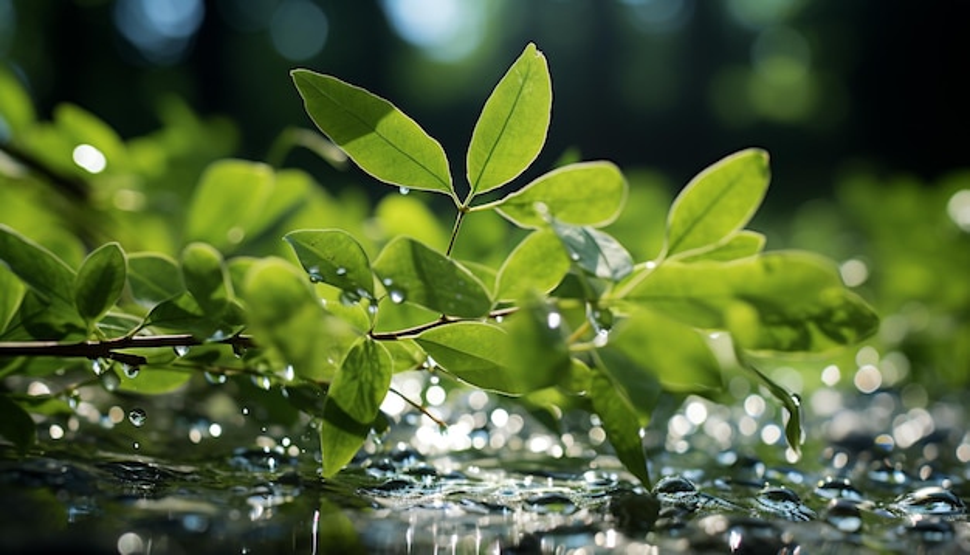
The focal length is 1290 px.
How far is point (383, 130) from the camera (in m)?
0.33
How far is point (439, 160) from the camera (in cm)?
33.4
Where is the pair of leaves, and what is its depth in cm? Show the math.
Pixel: (758, 301)
Endpoints: (622, 286), (876, 317)
Size in the image = √((876 − 622)² + (317 − 286)²) = 256 px
Real size ≈ 6.0 cm
Distance from the camera = focal length × real size / size in the image = 1290 × 6.0 / 256 = 30.2 cm
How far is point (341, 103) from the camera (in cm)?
31.8
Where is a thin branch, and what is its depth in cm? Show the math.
Pixel: (436, 324)
Endpoints: (372, 338), (518, 309)
Size in the image = √((518 − 372)² + (338 − 309)²) = 149 px
Real size ≈ 3.8 cm
Distance from the camera = focal length × real size / size in the image = 1290 × 3.8 / 149 = 32.9 cm
